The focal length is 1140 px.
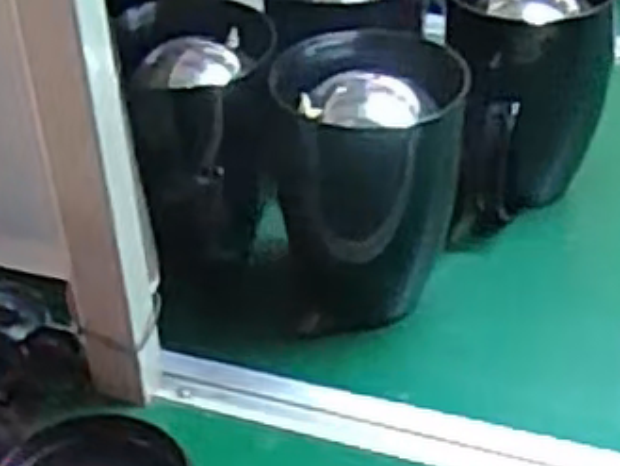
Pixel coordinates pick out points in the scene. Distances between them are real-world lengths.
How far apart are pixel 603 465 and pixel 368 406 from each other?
152mm

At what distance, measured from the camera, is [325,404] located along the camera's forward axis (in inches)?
30.29

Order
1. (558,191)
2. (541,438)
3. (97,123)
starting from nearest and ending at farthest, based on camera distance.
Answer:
1. (97,123)
2. (541,438)
3. (558,191)

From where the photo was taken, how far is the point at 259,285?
838mm

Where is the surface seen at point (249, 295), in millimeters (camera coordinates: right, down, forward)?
(-45, 46, 843)

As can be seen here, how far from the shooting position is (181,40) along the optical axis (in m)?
0.800

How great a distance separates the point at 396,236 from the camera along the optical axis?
0.814 m

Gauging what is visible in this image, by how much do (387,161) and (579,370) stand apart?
0.646 feet

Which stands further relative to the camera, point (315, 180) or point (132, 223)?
point (315, 180)

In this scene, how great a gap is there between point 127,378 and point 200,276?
11.5 centimetres

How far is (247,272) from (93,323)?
0.132 metres

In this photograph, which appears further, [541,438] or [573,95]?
[573,95]

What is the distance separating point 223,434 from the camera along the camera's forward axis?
0.746 metres

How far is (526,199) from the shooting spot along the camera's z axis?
92.2cm

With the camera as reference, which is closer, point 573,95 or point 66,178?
point 66,178

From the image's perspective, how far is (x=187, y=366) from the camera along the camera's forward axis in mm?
789

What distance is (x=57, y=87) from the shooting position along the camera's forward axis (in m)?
0.660

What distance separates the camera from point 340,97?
0.773 m

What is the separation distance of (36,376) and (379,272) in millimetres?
256

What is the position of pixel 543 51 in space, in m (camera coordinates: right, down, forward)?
(0.169, -0.131, 0.841)

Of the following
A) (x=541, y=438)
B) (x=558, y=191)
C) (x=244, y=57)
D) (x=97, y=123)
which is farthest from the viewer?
(x=558, y=191)

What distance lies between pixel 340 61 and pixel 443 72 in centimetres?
7.0

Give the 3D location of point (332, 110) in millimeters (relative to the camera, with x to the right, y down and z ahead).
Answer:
(15, -83, 776)
